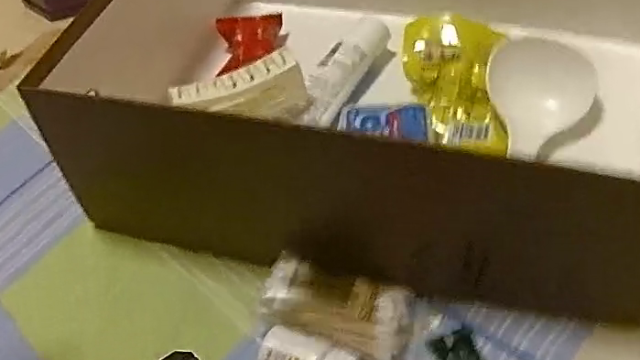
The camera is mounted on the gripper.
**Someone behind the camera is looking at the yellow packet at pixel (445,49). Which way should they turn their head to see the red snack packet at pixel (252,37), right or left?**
left

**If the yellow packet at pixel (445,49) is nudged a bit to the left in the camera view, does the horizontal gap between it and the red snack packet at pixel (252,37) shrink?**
yes

